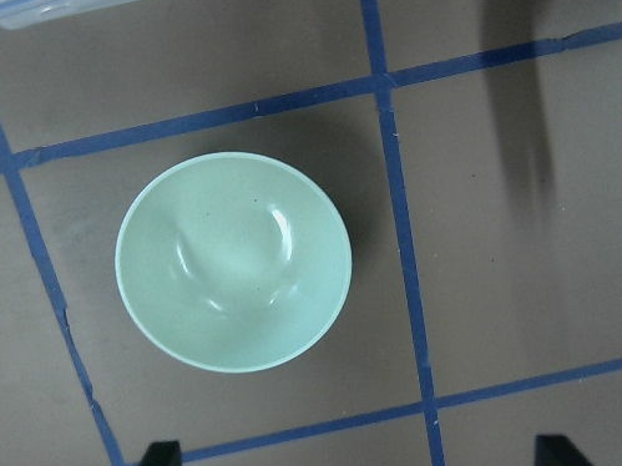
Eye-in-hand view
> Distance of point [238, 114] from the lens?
14.2 inches
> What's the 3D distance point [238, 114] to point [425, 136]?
4.7 inches
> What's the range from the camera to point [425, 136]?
14.6 inches
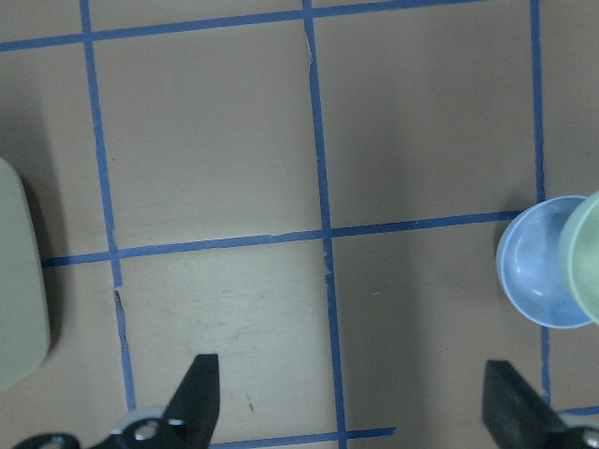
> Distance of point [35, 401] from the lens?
20.2 inches
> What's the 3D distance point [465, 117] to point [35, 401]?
23.5 inches
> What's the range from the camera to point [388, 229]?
19.3 inches
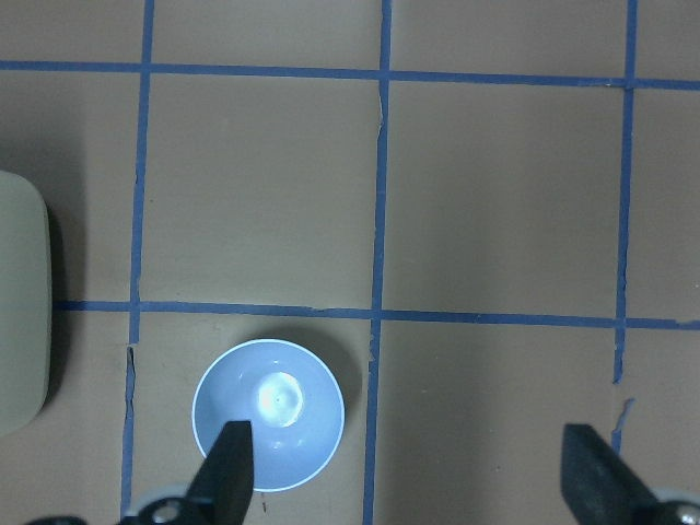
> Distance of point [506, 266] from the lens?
19.8 inches
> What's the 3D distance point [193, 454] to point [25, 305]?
8.4 inches
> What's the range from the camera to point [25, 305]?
18.5 inches
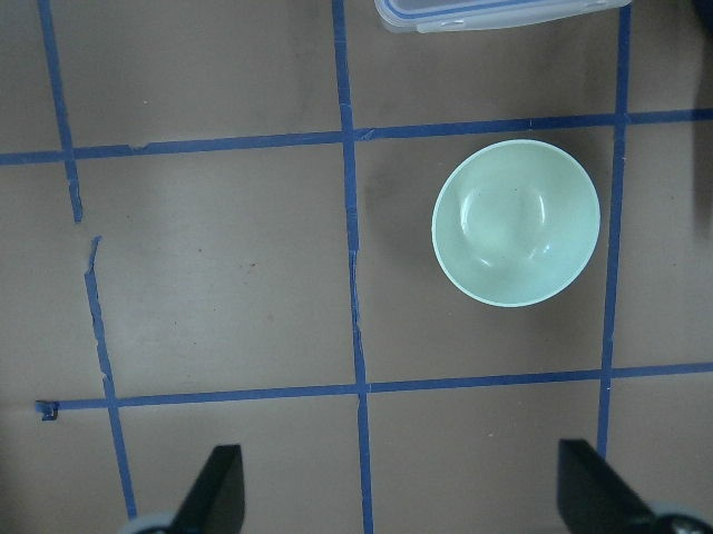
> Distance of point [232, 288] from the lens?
19.0 inches
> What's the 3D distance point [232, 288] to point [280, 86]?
7.3 inches
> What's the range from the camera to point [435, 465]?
20.7 inches
